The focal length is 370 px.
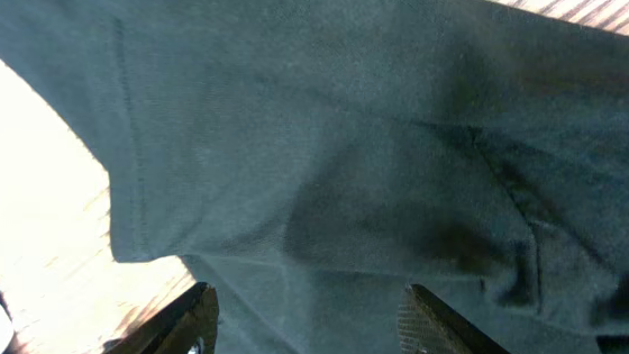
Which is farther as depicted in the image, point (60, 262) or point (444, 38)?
point (60, 262)

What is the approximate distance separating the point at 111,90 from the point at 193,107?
0.141 feet

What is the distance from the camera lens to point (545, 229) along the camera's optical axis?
0.126 m

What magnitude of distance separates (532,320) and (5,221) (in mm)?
274

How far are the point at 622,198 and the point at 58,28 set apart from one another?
0.775 feet

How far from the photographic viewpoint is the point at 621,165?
0.115 m

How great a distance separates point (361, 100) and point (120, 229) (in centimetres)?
13.3

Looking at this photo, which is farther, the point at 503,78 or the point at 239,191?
the point at 239,191

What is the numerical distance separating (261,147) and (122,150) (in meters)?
0.071

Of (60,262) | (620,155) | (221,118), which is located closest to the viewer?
(620,155)

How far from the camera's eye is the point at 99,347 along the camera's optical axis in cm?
21.6

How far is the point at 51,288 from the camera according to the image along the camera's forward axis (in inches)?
8.42

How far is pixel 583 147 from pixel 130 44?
0.178 meters

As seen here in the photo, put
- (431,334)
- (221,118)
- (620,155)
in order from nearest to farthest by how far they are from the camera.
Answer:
(431,334) < (620,155) < (221,118)

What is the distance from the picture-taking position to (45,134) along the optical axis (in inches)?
7.24

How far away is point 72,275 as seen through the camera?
0.206m

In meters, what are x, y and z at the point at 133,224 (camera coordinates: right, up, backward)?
(-0.087, -0.023, -0.174)

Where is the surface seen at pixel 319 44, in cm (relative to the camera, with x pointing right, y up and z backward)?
(0.2, 4.7, -12.9)

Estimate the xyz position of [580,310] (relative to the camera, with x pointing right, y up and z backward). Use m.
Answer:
(0.091, -0.046, -0.127)

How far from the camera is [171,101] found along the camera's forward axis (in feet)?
0.509

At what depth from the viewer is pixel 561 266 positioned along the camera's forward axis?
0.414 ft

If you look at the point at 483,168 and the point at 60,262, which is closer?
the point at 483,168

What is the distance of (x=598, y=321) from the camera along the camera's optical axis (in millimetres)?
126
